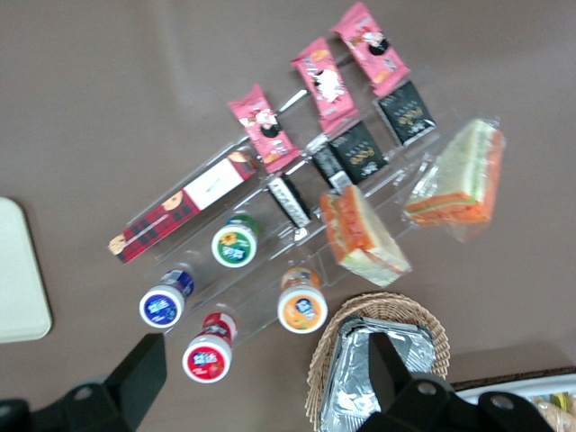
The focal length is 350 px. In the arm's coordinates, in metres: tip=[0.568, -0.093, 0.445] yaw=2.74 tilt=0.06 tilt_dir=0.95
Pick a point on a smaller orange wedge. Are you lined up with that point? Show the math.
Smaller orange wedge: at (362, 236)
Where the gripper would land: (288, 212)
Error right in the picture ≈ 0.078 m
Error up in the picture ≈ -0.008 m
Picture right, in the arm's axes = (cos(yaw), sin(yaw)) = (cos(2.74), sin(2.74)) = (-0.920, 0.391)
Picture up, in the arm's axes = (-sin(yaw), cos(yaw)) = (-0.391, -0.920)
Move = error right * picture right + error up * picture up = 0.078 * (-0.920, 0.391) + (-0.008) * (-0.391, -0.920) = (-0.069, 0.038) m
Goal = tip + move = (0.568, -0.093) + (-0.069, 0.038) = (0.499, -0.055) m
Length of the move = sqrt((-0.069)^2 + 0.038^2) = 0.079 m
Lined up (within 0.02 m)? 0.079 >= 0.02, so no
